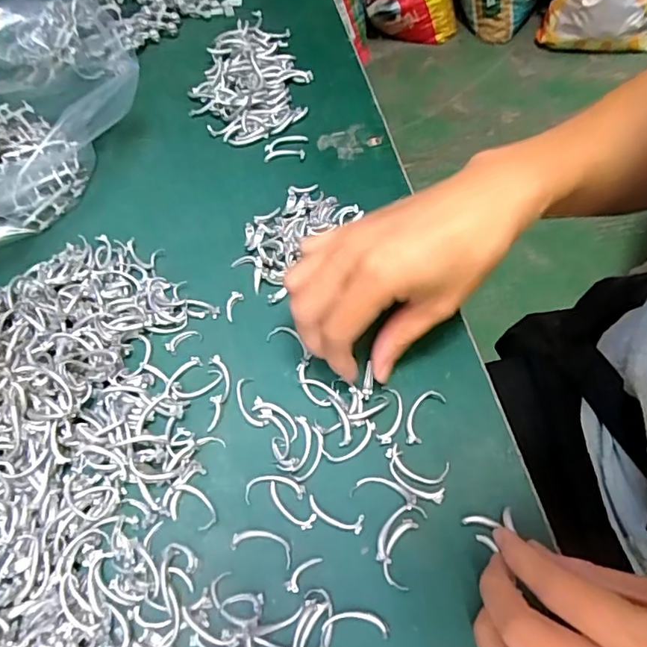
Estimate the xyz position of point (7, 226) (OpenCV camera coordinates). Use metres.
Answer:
(-0.223, -0.068, 0.384)

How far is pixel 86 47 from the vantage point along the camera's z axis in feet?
1.548

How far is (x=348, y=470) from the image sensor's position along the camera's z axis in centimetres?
27.6

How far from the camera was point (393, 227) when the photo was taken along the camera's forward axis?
10.07 inches

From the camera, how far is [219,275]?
34.7 cm

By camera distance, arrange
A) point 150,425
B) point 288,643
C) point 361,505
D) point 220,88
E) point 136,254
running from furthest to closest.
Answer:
point 220,88 → point 136,254 → point 150,425 → point 361,505 → point 288,643

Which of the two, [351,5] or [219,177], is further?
[351,5]

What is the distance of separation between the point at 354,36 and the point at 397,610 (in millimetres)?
1629

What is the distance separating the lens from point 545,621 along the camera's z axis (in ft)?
0.664

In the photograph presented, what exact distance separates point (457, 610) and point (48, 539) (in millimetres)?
201

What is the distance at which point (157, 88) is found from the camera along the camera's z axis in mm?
456

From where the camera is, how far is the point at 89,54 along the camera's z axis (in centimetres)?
46.7

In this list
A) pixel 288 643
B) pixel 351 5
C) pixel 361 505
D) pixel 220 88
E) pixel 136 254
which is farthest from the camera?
pixel 351 5

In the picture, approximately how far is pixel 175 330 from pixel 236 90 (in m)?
0.211

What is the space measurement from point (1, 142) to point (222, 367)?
0.829ft

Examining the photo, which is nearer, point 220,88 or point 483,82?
point 220,88

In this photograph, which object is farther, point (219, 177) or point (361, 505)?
point (219, 177)

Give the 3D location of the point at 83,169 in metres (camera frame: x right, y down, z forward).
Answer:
(-0.179, -0.115, 0.406)

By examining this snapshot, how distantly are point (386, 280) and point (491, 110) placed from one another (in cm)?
148.2

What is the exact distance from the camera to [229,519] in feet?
0.890

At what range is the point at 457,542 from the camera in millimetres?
254

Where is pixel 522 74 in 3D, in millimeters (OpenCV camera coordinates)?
(578, -722, 1556)

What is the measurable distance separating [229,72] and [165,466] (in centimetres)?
31.7
